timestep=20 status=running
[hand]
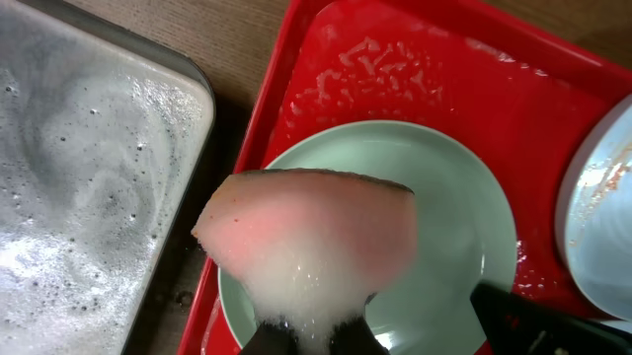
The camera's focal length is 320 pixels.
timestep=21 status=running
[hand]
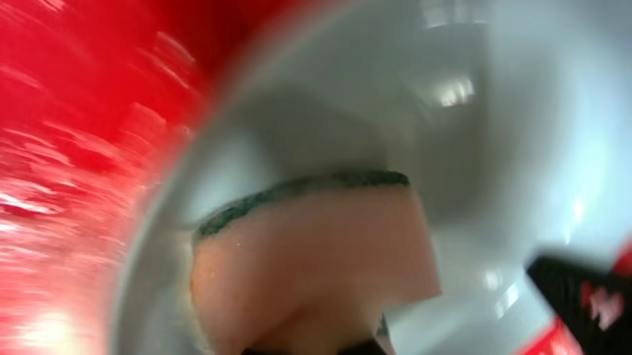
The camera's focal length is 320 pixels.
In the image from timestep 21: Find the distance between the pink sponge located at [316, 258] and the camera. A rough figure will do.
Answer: Around 8 centimetres.
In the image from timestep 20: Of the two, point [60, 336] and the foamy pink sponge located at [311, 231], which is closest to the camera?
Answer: Should be the foamy pink sponge located at [311, 231].
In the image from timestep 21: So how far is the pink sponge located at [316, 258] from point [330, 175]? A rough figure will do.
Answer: The distance is about 2 centimetres.
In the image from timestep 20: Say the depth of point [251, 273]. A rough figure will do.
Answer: 8 centimetres from the camera.
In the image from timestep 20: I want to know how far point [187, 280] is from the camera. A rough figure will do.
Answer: Close to 20 centimetres.
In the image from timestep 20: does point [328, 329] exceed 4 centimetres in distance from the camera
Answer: Yes
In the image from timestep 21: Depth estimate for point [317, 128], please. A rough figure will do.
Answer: Somewhere near 8 centimetres.
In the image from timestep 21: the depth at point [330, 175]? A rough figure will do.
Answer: It's about 8 centimetres away.
